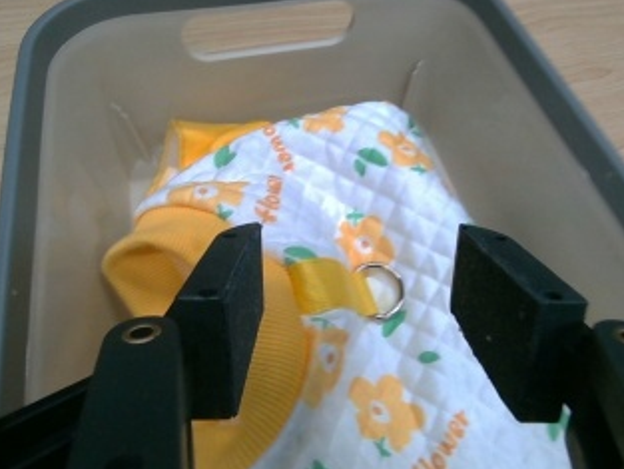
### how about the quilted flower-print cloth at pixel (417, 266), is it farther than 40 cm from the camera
No.

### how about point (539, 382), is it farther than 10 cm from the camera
No.

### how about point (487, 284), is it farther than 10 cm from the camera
No.

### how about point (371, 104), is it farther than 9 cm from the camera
Yes.

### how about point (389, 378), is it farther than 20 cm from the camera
No.

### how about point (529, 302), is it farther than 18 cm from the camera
No.

